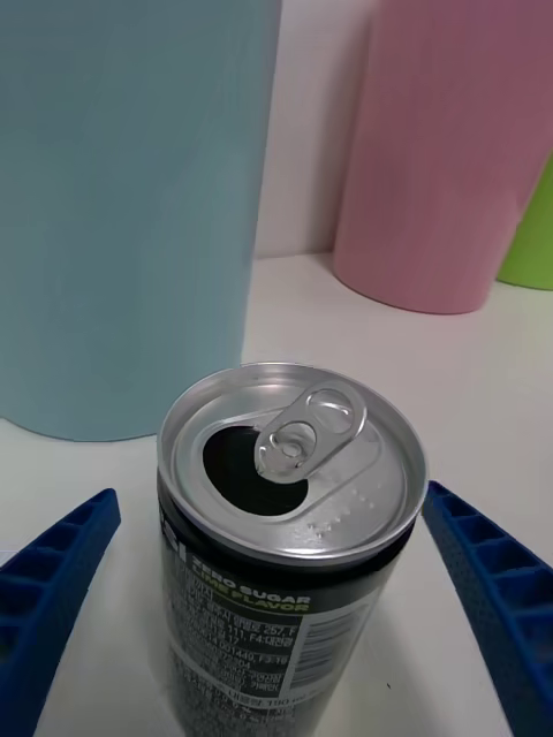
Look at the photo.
Prompt: Give the depth of the can seen at (292,461) relative to the camera. Report lengths in millimeters.
Response: That's 90 mm.

Prompt: what depth is the light blue bin seen at (128,209) at
Report lengths in millimeters.
Response: Roughly 163 mm from the viewpoint.

Prompt: Range to the point at (256,298) (millimeters)?
Response: 380 mm.

Prompt: Of the point at (531,343) and the point at (114,81), which is a longer way from the camera?
Response: Farther: the point at (531,343)

Prompt: Say the depth of the point at (104,168). Report lengths in millimeters.
Response: Somewhere near 153 mm.

